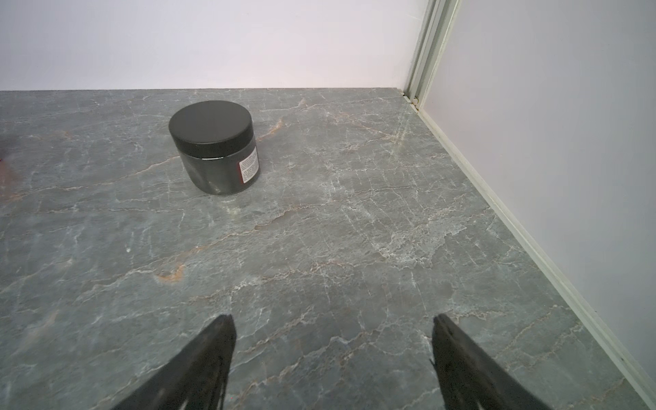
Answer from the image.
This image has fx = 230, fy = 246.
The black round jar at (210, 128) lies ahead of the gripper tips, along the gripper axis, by 14.5 centimeters.
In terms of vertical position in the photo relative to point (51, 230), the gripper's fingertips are further down.
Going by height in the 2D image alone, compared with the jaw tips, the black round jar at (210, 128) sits higher.
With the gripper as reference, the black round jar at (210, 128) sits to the left.
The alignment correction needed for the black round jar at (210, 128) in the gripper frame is 10.6 centimeters to the left and 5.0 centimeters up.
